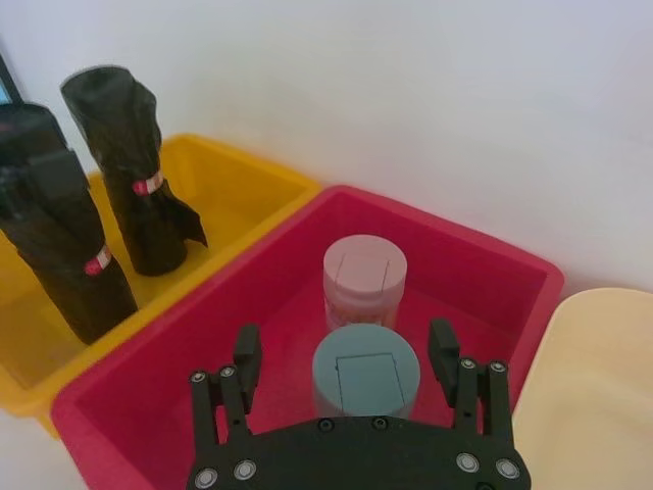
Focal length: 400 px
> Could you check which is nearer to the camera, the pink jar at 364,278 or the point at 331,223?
The pink jar at 364,278
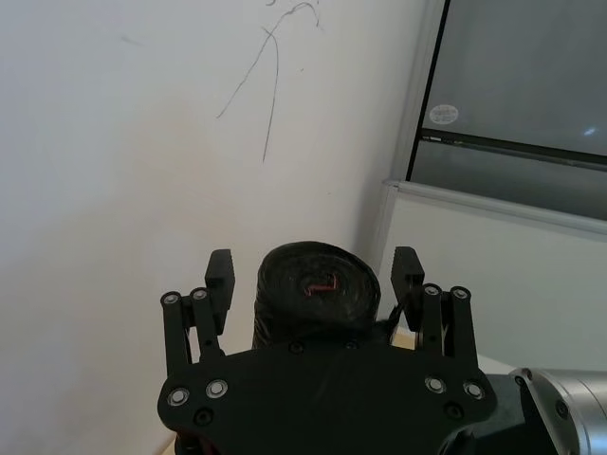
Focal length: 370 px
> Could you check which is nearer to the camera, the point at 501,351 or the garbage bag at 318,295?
The garbage bag at 318,295
